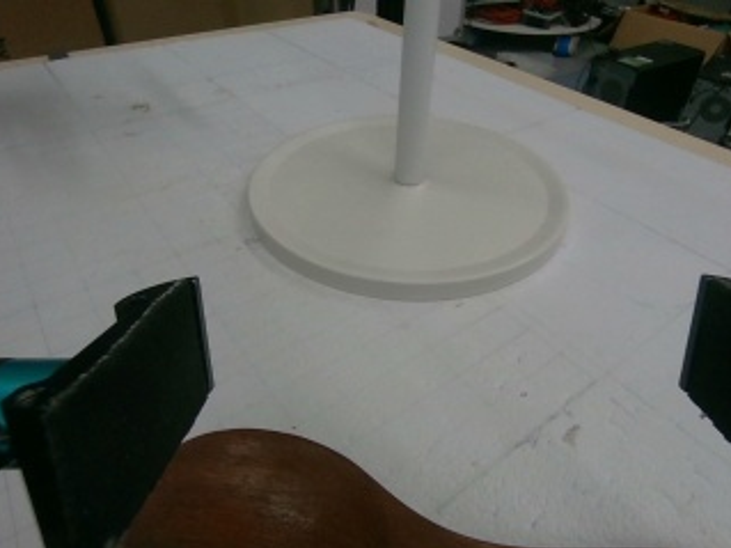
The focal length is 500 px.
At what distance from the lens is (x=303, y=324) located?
242 mm

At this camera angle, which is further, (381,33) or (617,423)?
(381,33)

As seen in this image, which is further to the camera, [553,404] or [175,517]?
[553,404]

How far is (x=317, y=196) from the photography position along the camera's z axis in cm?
31.2

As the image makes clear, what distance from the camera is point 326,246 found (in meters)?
0.27

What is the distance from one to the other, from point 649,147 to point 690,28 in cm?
166.5

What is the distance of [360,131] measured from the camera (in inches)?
15.22

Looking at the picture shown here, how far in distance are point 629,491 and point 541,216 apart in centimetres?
16.2

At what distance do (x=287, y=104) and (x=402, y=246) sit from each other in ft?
0.84

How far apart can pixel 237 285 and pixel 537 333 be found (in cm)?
15.4

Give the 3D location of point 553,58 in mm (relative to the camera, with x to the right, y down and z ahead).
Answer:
(653, -748, 1691)

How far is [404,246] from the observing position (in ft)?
0.89

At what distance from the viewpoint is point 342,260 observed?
262 millimetres

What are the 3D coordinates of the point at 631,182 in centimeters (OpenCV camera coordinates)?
(19.3, -6.6, 35.0)

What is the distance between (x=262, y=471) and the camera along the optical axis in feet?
0.56

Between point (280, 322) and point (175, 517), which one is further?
point (280, 322)

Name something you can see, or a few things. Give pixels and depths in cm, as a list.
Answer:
- spoon (276, 491): 16.5 cm

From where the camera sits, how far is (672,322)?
0.778ft
